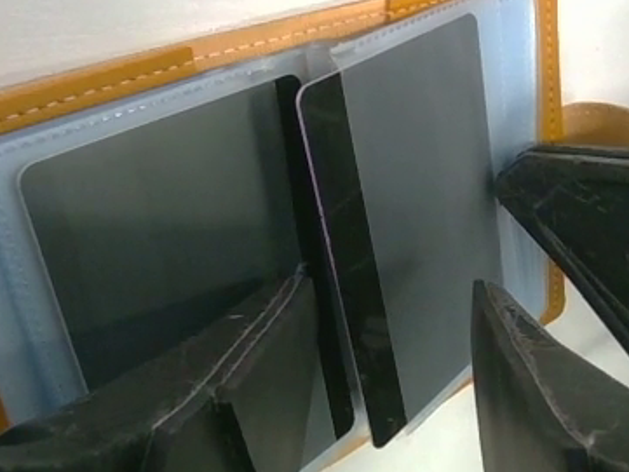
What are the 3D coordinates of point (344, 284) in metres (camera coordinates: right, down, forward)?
(0.007, 0.010, 0.160)

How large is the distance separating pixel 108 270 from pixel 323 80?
0.052 meters

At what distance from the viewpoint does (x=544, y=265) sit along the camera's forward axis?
8.29 inches

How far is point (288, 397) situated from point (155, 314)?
2.8 cm

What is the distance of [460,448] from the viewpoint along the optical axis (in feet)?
0.721

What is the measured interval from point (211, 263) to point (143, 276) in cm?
1.3

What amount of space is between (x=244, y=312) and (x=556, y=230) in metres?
0.082

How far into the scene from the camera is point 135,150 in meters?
0.126

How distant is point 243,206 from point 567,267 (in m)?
0.076

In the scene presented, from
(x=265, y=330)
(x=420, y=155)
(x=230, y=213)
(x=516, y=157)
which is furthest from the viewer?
(x=516, y=157)

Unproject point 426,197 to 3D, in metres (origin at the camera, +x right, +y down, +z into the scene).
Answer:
(0.025, -0.009, 0.169)

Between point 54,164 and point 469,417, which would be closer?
point 54,164

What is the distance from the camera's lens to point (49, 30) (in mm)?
121

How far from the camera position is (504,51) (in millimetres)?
178

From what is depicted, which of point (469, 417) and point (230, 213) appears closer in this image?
point (230, 213)

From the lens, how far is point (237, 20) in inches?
5.47

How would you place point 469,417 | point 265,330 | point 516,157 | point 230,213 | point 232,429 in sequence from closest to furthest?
point 232,429 < point 265,330 < point 230,213 < point 516,157 < point 469,417

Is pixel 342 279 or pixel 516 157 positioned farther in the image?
pixel 516 157

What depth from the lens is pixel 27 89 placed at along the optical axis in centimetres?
12.0

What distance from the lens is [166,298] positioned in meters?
0.137

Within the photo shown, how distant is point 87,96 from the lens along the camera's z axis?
126 mm

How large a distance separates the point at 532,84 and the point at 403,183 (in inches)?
2.02

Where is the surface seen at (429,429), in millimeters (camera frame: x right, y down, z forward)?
(32, 53, 208)
